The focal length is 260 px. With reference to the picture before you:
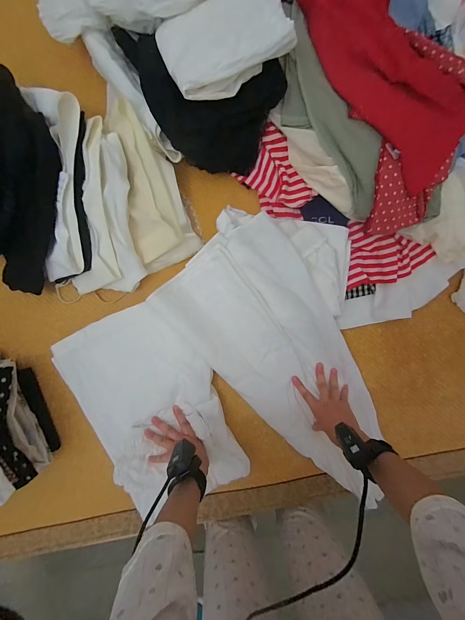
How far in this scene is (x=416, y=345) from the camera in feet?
1.852

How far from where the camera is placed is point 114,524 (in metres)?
0.574

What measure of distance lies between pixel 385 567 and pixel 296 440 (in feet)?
0.809

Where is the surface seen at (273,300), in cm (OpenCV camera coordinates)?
(8.2, -1.9, 51.8)

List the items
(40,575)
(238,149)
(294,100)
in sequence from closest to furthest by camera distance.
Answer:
(294,100) → (238,149) → (40,575)

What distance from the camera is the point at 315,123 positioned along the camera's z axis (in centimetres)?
46.3

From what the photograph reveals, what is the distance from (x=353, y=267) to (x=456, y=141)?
252mm

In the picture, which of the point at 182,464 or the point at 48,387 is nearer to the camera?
the point at 182,464

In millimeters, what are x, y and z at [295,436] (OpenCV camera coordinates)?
(135, 273, 561)

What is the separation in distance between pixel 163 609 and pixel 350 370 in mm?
466

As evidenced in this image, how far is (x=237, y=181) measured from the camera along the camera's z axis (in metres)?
0.543

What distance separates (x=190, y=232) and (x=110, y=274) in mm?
178

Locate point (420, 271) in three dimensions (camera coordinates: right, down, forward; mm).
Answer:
(369, -75, 511)

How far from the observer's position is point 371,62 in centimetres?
42.7

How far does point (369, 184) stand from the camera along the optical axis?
1.473ft

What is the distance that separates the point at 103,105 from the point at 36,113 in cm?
12.8

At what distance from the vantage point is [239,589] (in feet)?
1.499

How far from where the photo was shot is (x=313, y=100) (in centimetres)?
45.4

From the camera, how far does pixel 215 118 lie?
480mm

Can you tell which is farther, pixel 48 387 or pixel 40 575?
pixel 40 575

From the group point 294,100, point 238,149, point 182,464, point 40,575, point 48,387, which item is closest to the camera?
point 182,464

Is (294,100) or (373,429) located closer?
(294,100)

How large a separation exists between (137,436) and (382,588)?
0.527m
